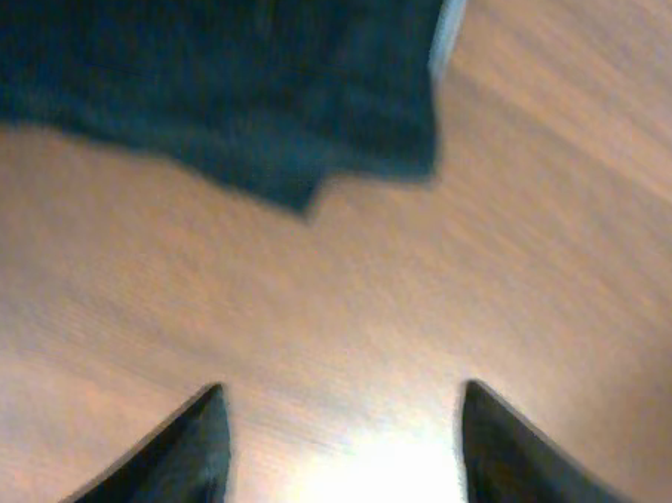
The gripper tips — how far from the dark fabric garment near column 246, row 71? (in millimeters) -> 224
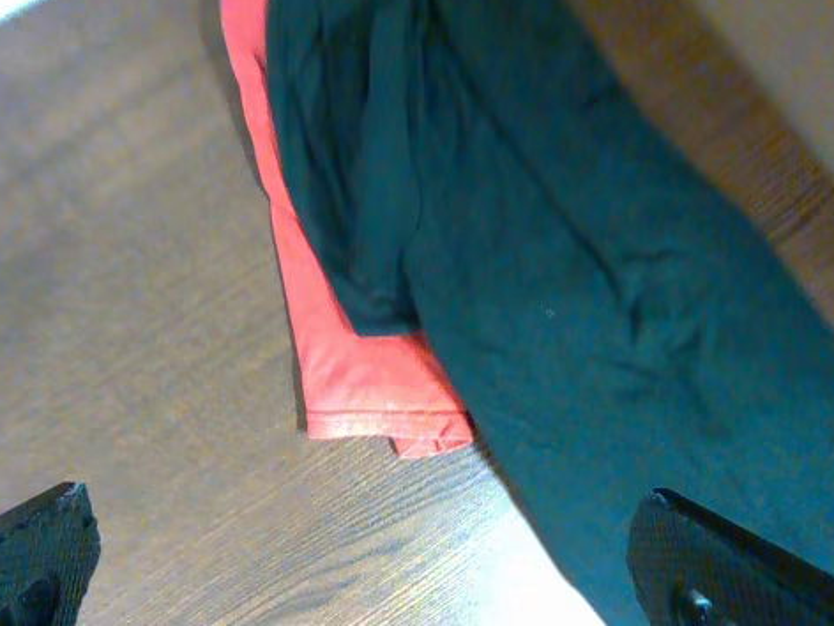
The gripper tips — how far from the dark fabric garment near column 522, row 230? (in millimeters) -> 263
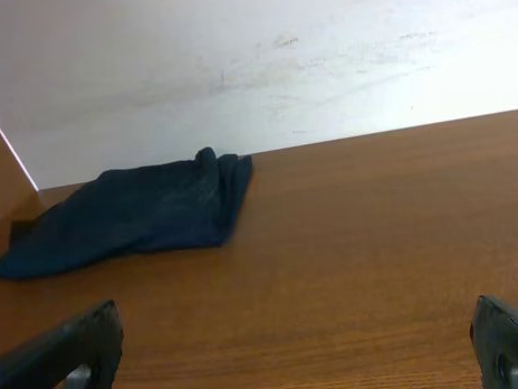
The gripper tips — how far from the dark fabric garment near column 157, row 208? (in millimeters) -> 419
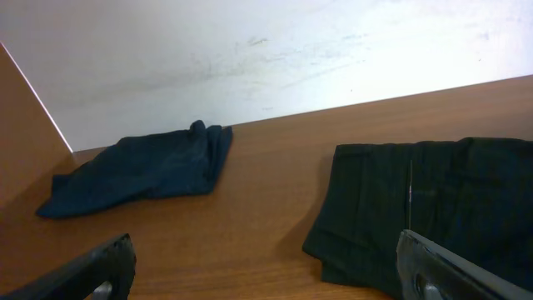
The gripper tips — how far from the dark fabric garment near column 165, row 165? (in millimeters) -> 413
